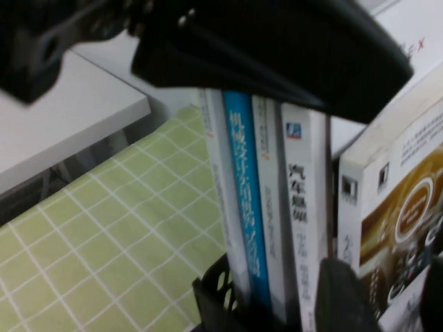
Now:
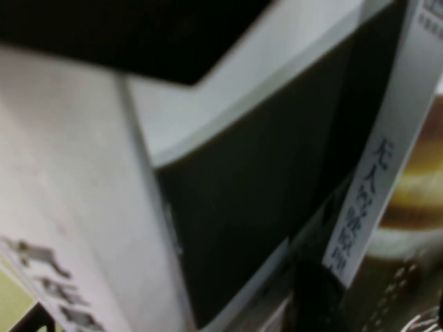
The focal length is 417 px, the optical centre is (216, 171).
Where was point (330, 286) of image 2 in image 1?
on the gripper
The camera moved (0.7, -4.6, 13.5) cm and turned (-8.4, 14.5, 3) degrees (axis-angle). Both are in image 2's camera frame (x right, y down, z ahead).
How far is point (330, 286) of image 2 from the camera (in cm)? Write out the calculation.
Same point in image 1: it moves with the camera, so can't triangulate
Depth ≈ 9.5 cm
